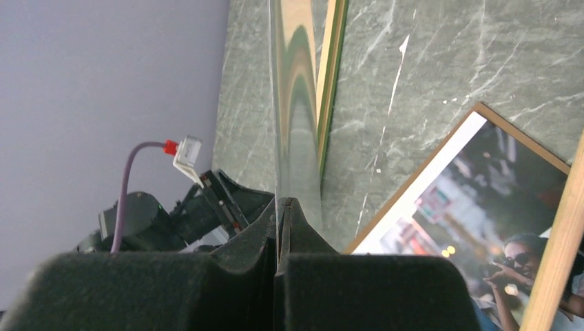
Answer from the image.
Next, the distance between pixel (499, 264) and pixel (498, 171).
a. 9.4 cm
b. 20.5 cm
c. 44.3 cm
a.
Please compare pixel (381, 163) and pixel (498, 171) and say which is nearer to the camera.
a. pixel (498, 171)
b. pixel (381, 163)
a.
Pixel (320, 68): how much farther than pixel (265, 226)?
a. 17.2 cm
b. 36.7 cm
b.
